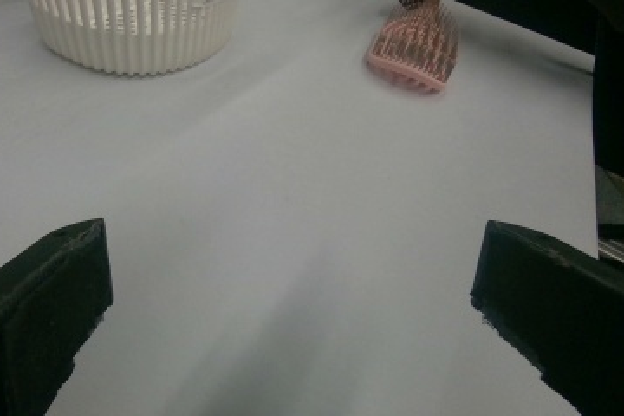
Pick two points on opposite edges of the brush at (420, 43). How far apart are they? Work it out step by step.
True size ≈ 7.3 cm
Edges: (383, 25), (456, 61)
Apparent size = √((456 − 383)² + (61 − 25)²) = 81 px
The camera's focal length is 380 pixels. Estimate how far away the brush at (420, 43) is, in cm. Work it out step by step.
Depth = focal length × true size ÷ apparent size = 380 × 7.3 ÷ 81 = 34.2 cm
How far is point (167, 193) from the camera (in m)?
0.197
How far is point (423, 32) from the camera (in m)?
0.333
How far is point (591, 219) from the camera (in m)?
0.252
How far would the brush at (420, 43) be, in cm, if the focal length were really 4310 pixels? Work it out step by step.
Depth = focal length × true size ÷ apparent size = 4310 × 7.3 ÷ 81 = 388.4 cm
